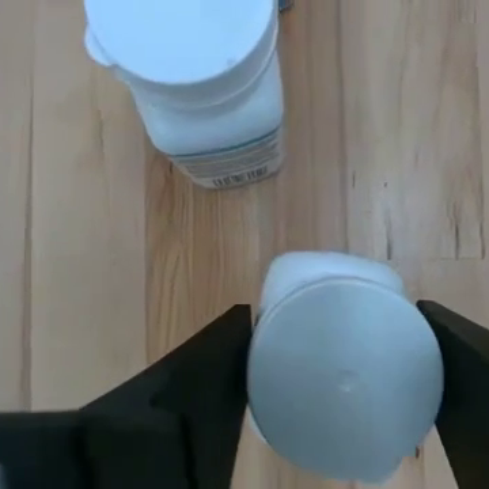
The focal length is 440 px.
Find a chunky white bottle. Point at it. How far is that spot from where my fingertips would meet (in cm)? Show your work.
Where the fingertips would meet: at (331, 324), depth ≈ 10.9 cm
Chunky white bottle: at (344, 385), depth ≈ 8.4 cm
Ahead = object depth - fingertip depth = 8.4 - 10.9 = -2.5 cm
Right of the fingertips ≈ 0.0 cm
Down from the fingertips ≈ 0.8 cm
Distance = sqrt(ahead^2 + right^2 + down^2) = sqrt((-2.5)^2 + 0.0^2 + 0.8^2) = 2.6 cm
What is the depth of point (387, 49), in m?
0.179
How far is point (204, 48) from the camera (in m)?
0.092
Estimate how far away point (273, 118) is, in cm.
11.4
